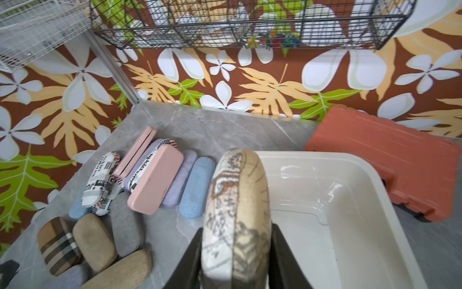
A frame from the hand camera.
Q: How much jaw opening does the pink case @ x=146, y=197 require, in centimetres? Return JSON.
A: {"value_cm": 7.2}
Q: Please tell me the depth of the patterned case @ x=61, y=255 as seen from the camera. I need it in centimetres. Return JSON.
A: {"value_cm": 38.2}
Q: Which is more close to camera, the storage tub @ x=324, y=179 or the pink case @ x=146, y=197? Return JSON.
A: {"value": "storage tub"}
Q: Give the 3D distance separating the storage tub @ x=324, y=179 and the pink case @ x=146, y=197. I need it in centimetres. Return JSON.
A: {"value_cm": 38.5}
